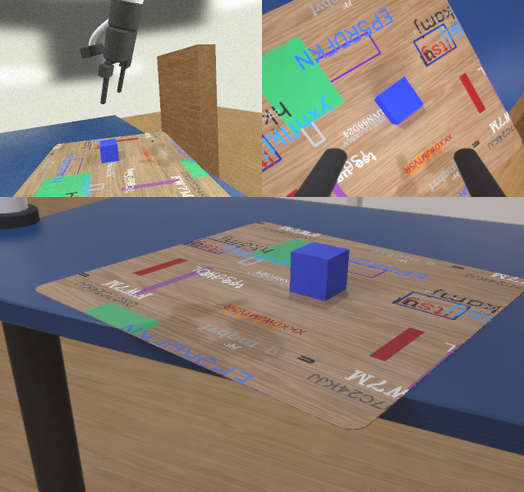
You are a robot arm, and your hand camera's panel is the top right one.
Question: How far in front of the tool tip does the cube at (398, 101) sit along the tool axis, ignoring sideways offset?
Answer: ~142 mm

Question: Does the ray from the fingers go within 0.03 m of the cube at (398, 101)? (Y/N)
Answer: Y

